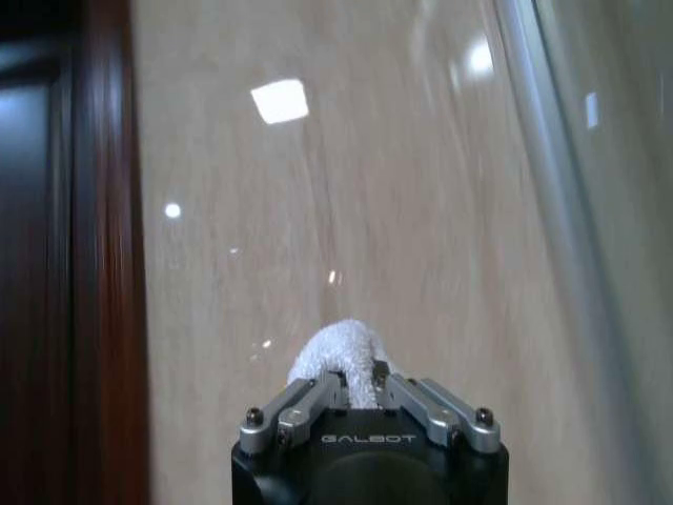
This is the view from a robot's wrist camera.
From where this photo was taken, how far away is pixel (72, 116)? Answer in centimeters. 43.6
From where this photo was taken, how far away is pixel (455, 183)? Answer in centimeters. 40.6
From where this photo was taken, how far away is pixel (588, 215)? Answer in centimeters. 34.3
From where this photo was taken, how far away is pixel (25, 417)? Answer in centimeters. 40.5
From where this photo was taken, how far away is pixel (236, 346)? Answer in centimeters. 40.4
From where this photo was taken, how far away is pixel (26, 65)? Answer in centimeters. 45.1
